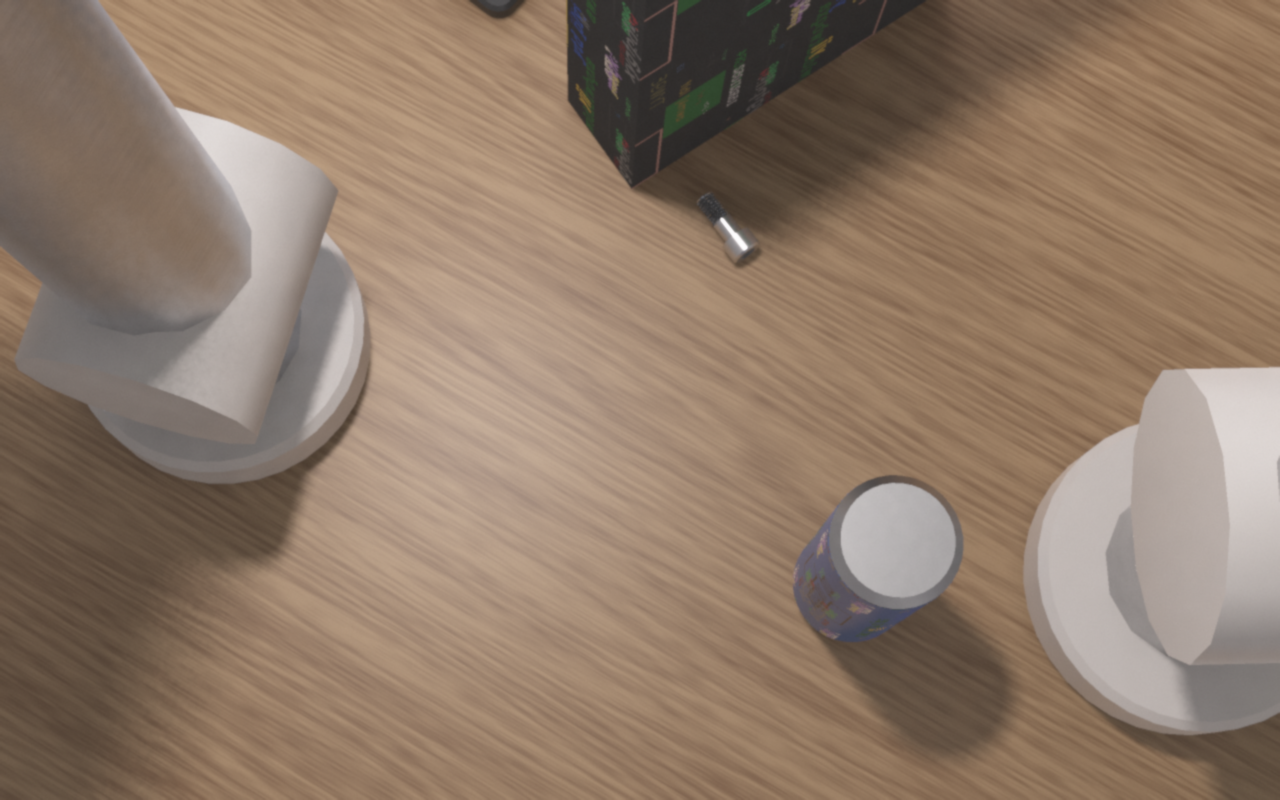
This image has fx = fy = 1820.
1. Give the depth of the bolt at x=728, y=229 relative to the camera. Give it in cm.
86.3 centimeters
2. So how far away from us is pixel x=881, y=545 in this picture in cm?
70.7 centimeters
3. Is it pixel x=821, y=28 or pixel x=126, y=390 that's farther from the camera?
pixel x=821, y=28
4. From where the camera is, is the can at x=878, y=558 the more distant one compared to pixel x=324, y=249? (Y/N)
N
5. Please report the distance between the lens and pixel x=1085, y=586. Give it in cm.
80.6 centimeters
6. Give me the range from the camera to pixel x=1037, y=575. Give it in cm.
81.1 centimeters
